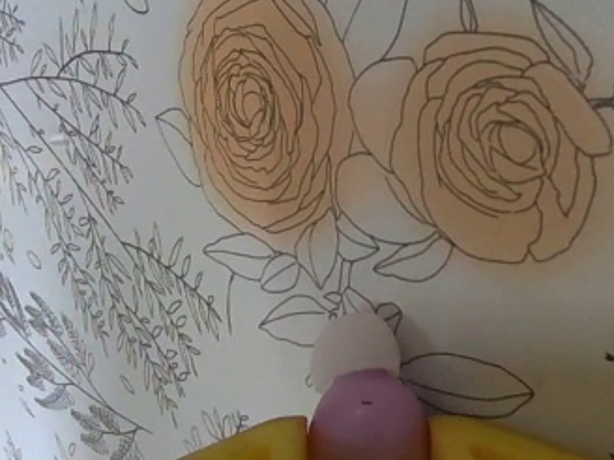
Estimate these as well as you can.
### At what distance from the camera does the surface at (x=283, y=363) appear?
119 mm

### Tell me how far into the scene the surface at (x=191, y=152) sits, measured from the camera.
125 mm

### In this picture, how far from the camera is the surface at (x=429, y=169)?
86 mm

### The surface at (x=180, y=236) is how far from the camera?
134 mm

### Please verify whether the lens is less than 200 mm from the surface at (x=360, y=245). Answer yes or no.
yes

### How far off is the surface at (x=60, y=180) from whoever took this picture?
168 mm

